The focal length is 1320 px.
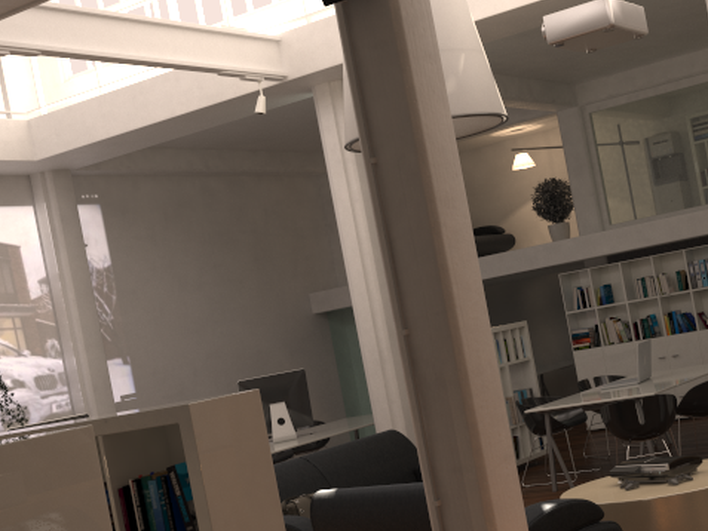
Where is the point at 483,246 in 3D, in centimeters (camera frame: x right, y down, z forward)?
(238, -34, 2416)

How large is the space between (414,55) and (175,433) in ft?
7.92

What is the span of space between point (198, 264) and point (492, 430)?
44.6ft

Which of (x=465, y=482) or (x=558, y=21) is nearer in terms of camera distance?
(x=465, y=482)

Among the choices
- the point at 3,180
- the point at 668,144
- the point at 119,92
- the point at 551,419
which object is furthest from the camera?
the point at 668,144

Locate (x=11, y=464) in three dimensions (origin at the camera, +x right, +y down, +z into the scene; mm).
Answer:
(-1420, 835, 5607)

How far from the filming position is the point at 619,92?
19.9 metres

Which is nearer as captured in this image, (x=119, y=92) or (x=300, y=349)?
(x=119, y=92)

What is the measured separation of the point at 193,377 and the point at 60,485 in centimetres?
1405

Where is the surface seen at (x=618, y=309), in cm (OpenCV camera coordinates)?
(406, 67, 1997)

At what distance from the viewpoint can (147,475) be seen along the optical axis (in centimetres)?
684

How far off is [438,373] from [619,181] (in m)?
13.7

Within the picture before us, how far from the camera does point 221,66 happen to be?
13680 millimetres

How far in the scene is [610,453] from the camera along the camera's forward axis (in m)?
16.9

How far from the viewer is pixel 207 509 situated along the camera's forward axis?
648 centimetres

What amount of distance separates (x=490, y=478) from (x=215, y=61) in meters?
7.72

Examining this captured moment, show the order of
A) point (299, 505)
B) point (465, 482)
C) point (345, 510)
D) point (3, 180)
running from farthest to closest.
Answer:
point (3, 180) → point (299, 505) → point (345, 510) → point (465, 482)

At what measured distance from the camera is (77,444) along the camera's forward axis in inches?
233

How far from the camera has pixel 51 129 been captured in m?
16.7

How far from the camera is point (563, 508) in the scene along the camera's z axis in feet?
27.0

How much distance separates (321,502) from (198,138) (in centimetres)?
1143

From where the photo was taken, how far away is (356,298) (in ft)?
49.4

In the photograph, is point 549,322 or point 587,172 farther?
point 549,322
